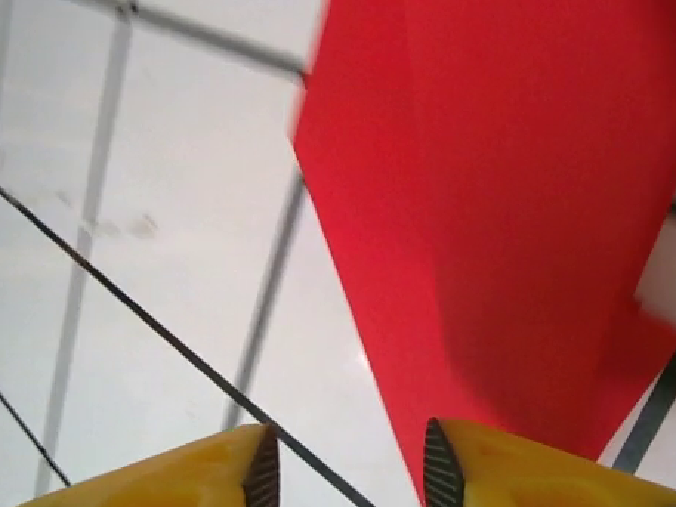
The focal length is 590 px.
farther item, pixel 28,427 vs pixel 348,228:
pixel 28,427
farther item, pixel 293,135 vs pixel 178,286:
pixel 178,286
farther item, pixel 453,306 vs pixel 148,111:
pixel 148,111
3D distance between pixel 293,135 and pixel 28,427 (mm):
214
